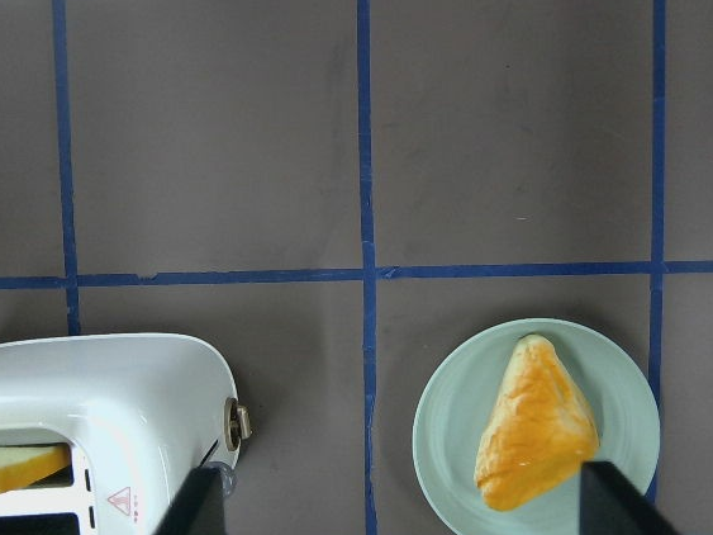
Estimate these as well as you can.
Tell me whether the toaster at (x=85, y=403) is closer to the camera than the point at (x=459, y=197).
yes

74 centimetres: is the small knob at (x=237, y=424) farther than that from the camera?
no

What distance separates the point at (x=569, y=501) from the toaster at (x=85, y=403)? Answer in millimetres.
390 millimetres

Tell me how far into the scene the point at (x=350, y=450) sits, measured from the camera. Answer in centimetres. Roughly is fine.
50 centimetres

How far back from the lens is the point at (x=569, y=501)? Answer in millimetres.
496 millimetres

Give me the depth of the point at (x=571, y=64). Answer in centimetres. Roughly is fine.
47 centimetres

